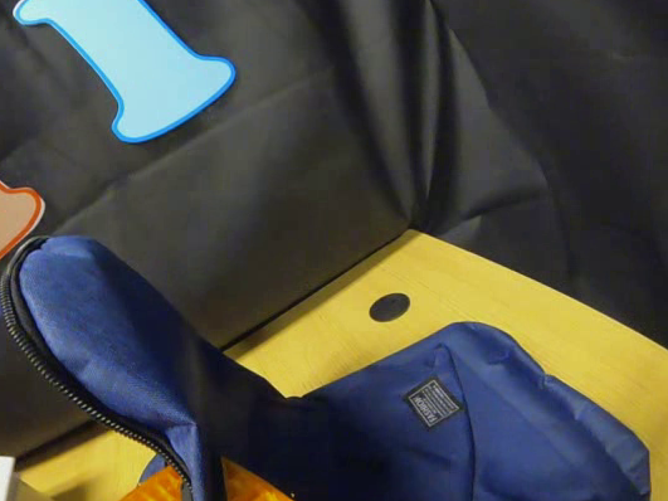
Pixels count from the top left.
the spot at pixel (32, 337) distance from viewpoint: 0.093m
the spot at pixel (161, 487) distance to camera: 0.095m
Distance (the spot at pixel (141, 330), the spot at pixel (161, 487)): 0.060m
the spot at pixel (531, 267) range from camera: 0.603m
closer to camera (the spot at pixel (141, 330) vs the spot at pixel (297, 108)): The spot at pixel (141, 330)
